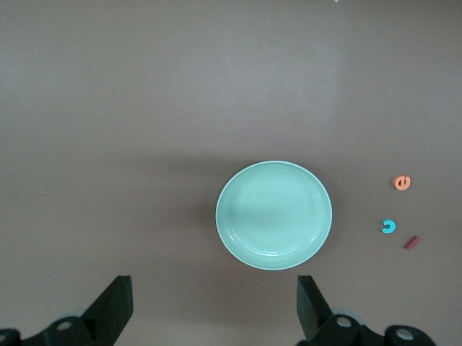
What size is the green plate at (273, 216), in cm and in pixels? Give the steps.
True size ≈ 19.6 cm
Edge pixels: (216, 215), (331, 215)
Apparent size = 331 − 216 = 115 px
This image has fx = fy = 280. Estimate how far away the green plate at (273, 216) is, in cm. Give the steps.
Distance = focal length × true size ÷ apparent size = 280 × 19.6 ÷ 115 = 47.7 cm
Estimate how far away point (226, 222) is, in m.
0.492
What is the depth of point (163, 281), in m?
0.540
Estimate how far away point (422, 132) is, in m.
0.460
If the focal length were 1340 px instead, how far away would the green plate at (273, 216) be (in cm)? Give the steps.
Distance = focal length × true size ÷ apparent size = 1340 × 19.6 ÷ 115 = 228.4 cm
